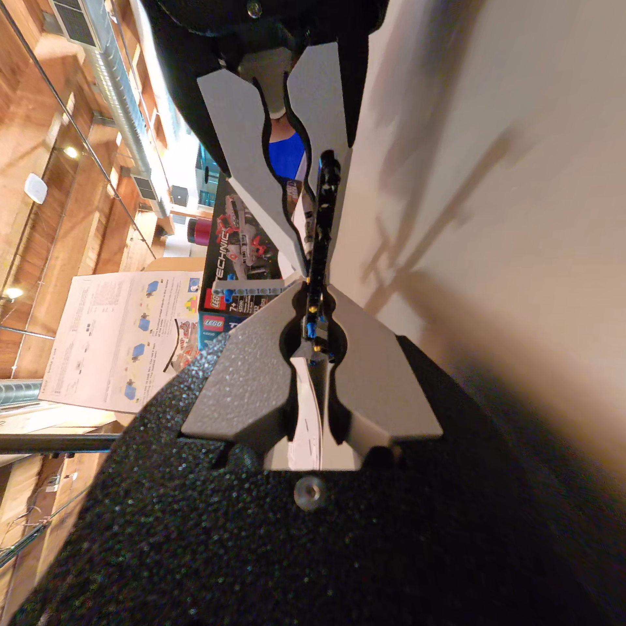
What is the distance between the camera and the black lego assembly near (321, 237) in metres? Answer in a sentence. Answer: The z-distance from the camera to the black lego assembly near (321, 237) is 0.115 m.
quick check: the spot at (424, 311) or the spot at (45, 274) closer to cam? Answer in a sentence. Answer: When the spot at (424, 311) and the spot at (45, 274) are compared by distance to the camera, the closer is the spot at (424, 311).
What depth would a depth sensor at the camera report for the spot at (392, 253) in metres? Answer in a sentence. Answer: The depth of the spot at (392, 253) is 0.157 m.
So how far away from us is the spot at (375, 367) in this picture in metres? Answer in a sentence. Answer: Along the camera's viewing axis, the spot at (375, 367) is 0.083 m out.
